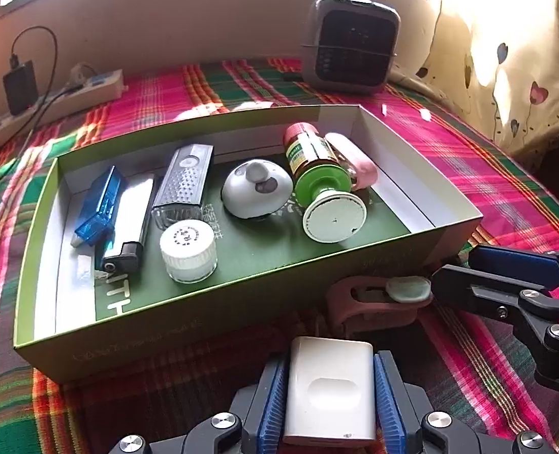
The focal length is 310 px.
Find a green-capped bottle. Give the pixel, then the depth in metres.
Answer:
(316, 165), 0.185 metres

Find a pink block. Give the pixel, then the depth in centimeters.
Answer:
(354, 160), 20.3 centimeters

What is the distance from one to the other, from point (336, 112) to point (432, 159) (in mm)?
108

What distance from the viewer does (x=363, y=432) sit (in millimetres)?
86

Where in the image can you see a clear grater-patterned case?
(184,183)

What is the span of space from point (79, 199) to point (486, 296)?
0.253 m

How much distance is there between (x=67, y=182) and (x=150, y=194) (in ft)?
0.249

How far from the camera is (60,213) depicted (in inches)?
6.79

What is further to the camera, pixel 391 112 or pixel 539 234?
pixel 391 112

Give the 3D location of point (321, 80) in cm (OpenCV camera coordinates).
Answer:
(4.7, -19.0, 37.1)

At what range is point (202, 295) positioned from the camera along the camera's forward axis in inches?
4.18

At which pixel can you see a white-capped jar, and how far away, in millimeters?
(189,249), 140 millimeters

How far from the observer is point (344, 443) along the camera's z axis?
86 millimetres

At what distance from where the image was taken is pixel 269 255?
0.166 meters

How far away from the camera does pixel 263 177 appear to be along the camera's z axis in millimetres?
181

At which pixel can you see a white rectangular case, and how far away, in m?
[331, 392], 0.097 m

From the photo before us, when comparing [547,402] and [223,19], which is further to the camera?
[223,19]

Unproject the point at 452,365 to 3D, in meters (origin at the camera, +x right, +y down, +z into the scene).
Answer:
(0.083, 0.066, 0.124)

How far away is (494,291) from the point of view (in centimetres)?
10.6

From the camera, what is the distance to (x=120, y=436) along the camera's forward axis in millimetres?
94

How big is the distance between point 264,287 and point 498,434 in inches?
5.18

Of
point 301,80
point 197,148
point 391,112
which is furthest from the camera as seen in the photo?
point 301,80

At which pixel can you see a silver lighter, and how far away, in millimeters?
(128, 223), 164 millimeters
